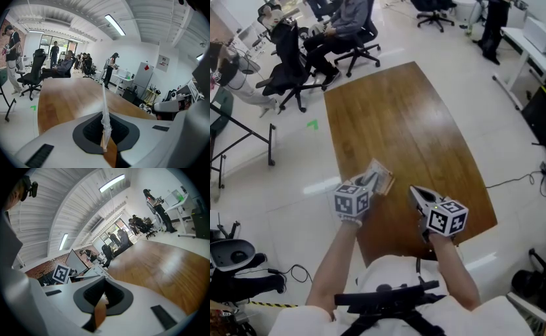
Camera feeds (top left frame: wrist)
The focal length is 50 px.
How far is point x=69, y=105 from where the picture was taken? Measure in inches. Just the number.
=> 10.1
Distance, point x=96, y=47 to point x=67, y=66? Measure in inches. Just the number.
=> 150.5
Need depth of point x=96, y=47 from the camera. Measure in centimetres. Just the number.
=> 404.4
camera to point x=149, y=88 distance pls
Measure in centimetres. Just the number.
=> 197.7
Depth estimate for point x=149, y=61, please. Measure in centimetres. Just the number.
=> 210.0
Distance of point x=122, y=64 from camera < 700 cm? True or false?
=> true
